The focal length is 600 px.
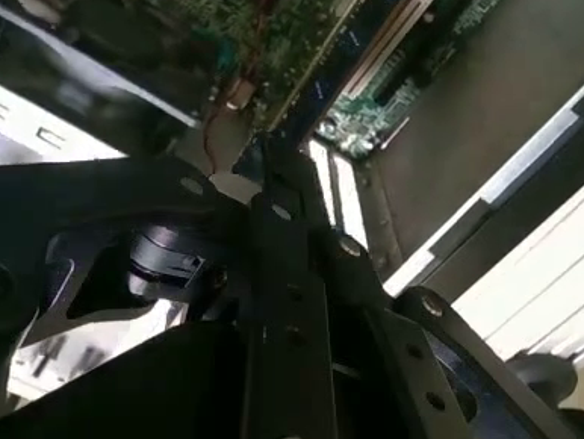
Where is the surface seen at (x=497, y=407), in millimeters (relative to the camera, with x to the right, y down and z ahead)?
(33, 30, 99)

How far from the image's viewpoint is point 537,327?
0.503m

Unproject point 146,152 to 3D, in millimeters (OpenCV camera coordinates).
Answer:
(-56, -26, 226)

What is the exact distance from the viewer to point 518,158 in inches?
8.90

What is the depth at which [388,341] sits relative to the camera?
90mm

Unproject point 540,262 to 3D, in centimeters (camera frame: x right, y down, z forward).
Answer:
(18.8, 3.2, 46.4)

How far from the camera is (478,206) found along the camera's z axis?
0.237 m

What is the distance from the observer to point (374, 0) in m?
0.168

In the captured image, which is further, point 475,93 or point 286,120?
point 475,93

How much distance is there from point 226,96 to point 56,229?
0.265 meters

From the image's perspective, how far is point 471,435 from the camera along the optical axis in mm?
80

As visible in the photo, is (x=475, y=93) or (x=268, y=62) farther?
(x=268, y=62)

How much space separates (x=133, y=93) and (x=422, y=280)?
13.9 cm

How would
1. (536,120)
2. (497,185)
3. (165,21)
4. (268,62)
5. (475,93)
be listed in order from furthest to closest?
(268,62) → (475,93) → (165,21) → (536,120) → (497,185)

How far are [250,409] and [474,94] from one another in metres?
0.290

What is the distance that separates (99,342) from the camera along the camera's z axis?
1.633 ft

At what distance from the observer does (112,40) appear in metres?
0.237

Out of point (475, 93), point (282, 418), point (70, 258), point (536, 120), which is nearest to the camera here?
point (282, 418)

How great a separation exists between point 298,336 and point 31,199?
4.3 cm

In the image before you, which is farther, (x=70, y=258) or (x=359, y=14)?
(x=359, y=14)

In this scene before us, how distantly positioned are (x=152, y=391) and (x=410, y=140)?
0.310 m

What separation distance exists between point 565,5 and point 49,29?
0.235 metres

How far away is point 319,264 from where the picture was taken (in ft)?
0.387
